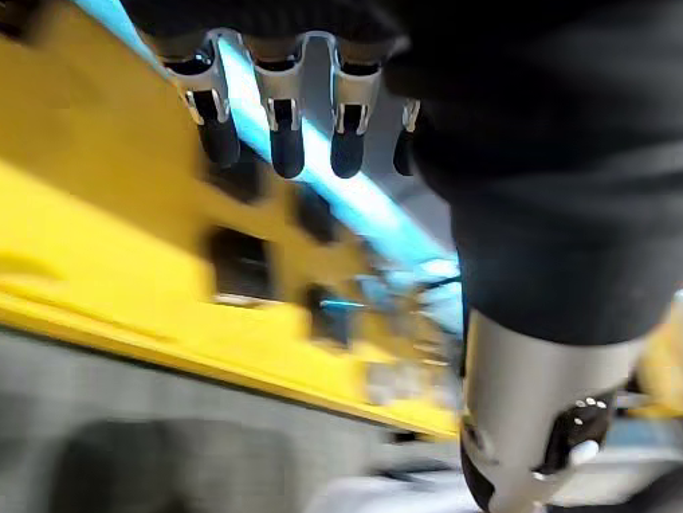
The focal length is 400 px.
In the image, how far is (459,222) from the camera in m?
0.081

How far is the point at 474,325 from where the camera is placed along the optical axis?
101mm

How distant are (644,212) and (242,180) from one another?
0.622 m

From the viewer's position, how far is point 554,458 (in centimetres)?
11.8

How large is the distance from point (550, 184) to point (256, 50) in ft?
0.299

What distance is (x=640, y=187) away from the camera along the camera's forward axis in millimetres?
61

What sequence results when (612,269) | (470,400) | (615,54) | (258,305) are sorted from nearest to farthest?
1. (615,54)
2. (612,269)
3. (470,400)
4. (258,305)

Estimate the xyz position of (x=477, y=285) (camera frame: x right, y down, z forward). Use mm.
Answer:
(30, 6, 90)

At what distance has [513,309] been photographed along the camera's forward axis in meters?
0.087

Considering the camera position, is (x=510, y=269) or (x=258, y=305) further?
(x=258, y=305)

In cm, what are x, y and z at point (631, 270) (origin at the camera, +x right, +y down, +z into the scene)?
(5.1, 0.2, 7.1)

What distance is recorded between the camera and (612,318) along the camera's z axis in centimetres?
8.1

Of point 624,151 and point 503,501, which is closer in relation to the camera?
point 624,151

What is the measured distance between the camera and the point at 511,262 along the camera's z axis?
0.259 feet

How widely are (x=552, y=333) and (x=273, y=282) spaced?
0.489 metres

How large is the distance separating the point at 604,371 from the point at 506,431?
0.123 ft

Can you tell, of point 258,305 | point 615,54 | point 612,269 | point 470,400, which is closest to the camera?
point 615,54

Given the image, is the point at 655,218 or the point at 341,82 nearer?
the point at 655,218

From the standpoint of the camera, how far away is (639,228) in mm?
65

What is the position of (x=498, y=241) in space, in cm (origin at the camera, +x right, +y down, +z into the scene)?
(3.0, -0.3, 7.7)

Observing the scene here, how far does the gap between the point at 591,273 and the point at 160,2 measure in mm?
101

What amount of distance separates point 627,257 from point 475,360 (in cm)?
5.0

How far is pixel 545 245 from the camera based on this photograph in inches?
2.85
